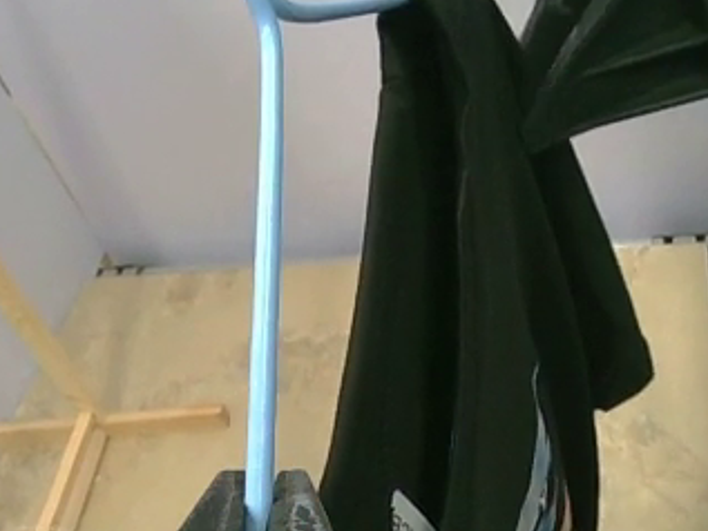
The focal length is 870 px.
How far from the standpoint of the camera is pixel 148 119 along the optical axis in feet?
3.114

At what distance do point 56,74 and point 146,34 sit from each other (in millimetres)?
127

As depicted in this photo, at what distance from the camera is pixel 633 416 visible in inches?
28.58

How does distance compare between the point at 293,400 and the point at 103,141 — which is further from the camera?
the point at 103,141

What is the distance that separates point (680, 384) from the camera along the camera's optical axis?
2.422 ft

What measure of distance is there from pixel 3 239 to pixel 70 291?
12.3 cm

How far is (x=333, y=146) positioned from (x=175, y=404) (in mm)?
314

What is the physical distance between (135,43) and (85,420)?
0.381 meters

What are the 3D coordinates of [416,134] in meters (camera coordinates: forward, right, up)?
(0.251, 0.017, 0.036)

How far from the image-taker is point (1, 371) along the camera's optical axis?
35.88 inches

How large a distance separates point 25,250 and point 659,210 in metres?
0.684

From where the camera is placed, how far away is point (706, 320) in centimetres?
78.2

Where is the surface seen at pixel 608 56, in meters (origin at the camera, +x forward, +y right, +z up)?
(0.349, 0.098, 0.080)

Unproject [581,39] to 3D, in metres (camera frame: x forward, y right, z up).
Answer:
(0.342, 0.086, 0.085)

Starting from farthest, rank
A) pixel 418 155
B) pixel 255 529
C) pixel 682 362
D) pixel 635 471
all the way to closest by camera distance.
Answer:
pixel 682 362 > pixel 635 471 > pixel 418 155 > pixel 255 529

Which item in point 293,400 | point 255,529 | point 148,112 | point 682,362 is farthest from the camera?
point 148,112

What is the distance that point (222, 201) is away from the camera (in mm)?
1009

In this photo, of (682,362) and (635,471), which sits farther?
(682,362)

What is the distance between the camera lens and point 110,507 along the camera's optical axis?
31.06 inches

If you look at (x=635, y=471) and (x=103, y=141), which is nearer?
(x=635, y=471)

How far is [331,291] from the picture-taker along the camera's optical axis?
0.934 metres

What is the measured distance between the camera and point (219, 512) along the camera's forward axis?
0.386ft

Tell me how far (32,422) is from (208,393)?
189mm
